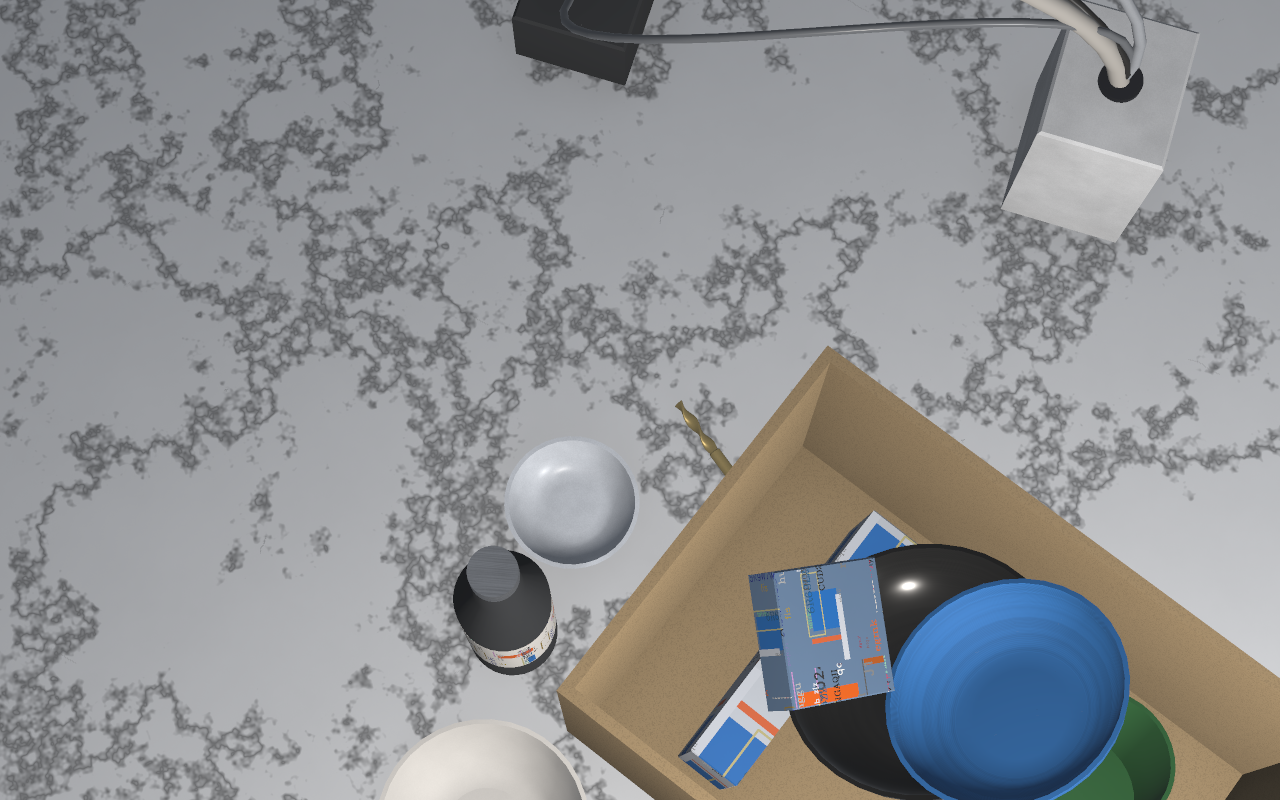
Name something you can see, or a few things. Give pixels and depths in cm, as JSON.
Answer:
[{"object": "box", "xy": [821, 634], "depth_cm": 128.3}, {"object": "bowl", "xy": [1008, 693], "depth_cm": 131.2}]

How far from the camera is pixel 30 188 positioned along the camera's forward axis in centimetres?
156.7

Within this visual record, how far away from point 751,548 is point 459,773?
248 mm

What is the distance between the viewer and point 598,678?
134.2cm

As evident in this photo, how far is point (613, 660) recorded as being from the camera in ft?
4.430

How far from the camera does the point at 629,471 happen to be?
149.2 cm

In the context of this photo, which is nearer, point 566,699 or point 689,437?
point 566,699

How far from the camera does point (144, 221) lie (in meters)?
1.561

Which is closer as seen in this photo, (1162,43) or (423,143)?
(1162,43)

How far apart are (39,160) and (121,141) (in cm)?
5.9

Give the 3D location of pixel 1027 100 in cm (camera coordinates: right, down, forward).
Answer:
(27.9, -21.6, 158.7)

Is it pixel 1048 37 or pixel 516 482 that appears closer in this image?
pixel 516 482

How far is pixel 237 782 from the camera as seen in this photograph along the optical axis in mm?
1463

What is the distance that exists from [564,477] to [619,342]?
0.343 feet

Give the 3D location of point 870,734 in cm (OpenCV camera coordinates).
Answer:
(14.3, 20.7, 136.3)

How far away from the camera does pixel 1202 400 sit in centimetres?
153.1

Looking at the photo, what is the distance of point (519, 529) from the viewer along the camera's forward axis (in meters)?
1.488

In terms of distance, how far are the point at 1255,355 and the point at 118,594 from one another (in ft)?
2.631
